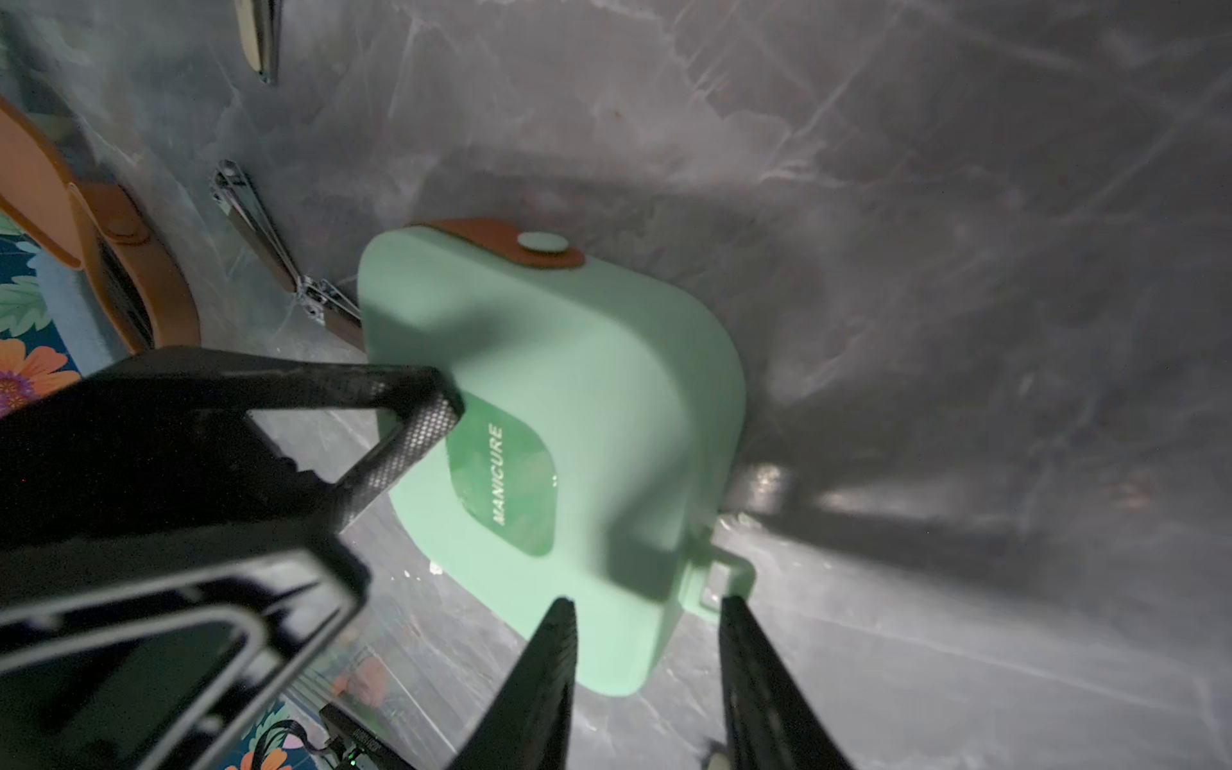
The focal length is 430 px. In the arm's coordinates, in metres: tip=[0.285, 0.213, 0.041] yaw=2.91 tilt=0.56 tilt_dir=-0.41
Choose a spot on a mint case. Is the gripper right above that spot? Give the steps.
Mint case: pixel (591, 373)
Spot straight below the gripper: (633, 617)
Offset right in the picture ≈ -0.010 m
Offset up in the picture ≈ 0.053 m
Picture right, in the arm's axes = (cos(yaw), sin(yaw)) = (cos(2.91), sin(2.91)) = (-0.973, 0.230)
Picture up, in the arm's axes = (-sin(yaw), cos(yaw)) = (-0.230, -0.973)
Move = offset right * picture right + offset up * picture up = -0.010 * (-0.973, 0.230) + 0.053 * (-0.230, -0.973) = (-0.002, -0.054) m
New position = tip + move = (0.285, 0.213) + (-0.002, -0.054) = (0.283, 0.159) m
Distance to move = sqrt((-0.002)^2 + (-0.054)^2) = 0.054 m
Lined up (within 0.02 m)? 0.054 >= 0.02, so no
